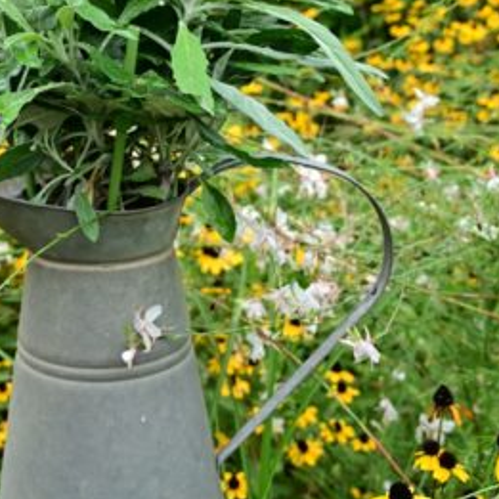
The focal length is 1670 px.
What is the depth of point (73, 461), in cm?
92.0
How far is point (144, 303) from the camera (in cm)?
93.5
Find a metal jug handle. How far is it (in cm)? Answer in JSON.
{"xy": [345, 324], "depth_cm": 95.9}
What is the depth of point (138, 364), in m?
0.928
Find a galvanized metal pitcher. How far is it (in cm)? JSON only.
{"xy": [109, 473], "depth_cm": 91.6}
